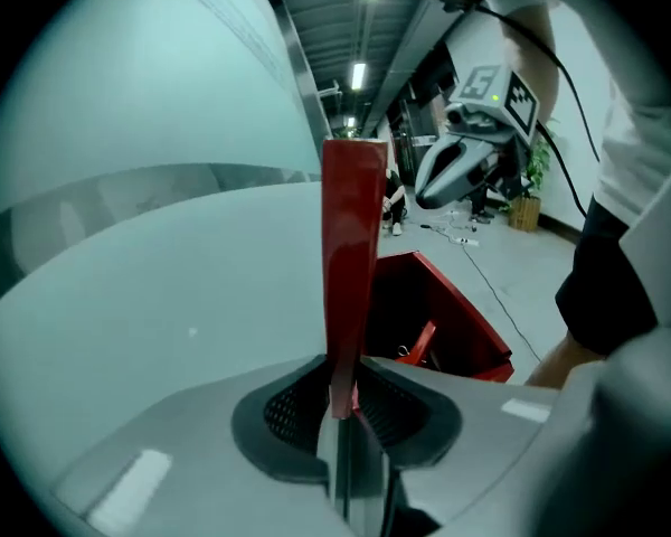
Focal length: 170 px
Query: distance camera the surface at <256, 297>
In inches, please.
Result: Around 8.5 in
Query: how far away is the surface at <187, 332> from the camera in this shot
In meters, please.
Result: Around 0.110 m
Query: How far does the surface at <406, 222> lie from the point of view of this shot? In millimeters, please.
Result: Around 2330 mm
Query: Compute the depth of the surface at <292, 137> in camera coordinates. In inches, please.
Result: Around 22.2 in
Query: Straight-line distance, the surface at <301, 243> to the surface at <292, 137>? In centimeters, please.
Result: Around 47.6 cm
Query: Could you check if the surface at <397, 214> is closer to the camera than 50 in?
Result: No
